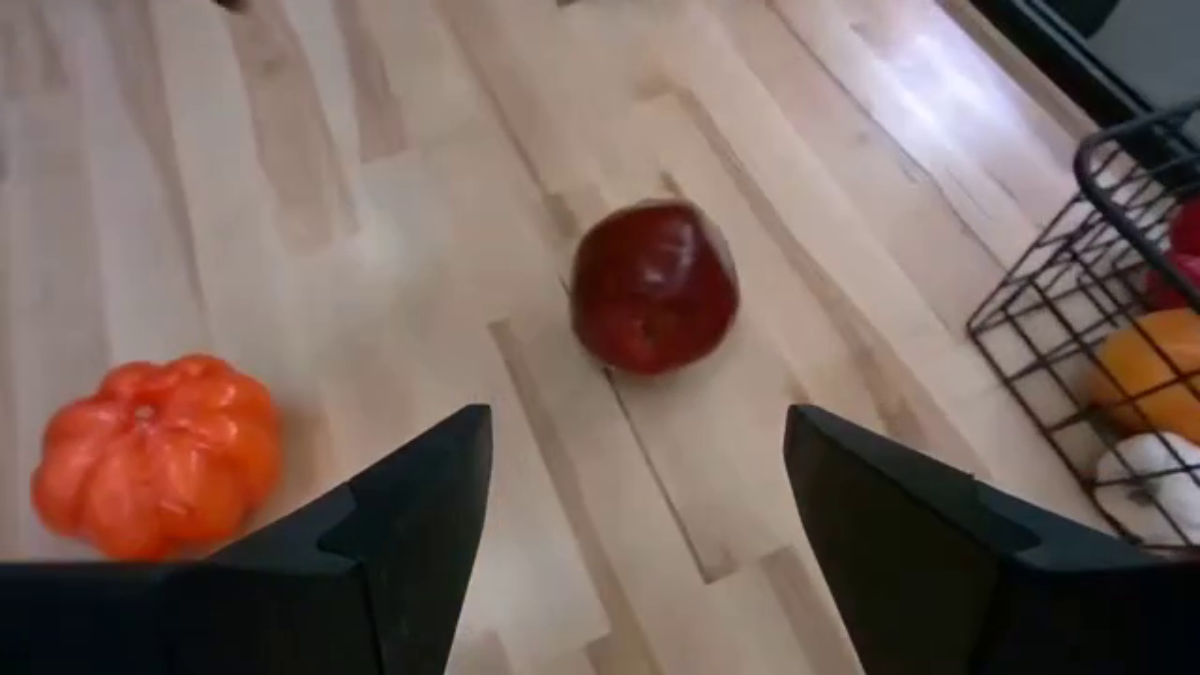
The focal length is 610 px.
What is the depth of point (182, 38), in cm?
39.8
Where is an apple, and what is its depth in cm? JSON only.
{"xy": [651, 274], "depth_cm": 24.7}
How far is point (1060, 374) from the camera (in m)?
0.31
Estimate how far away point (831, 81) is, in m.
0.40
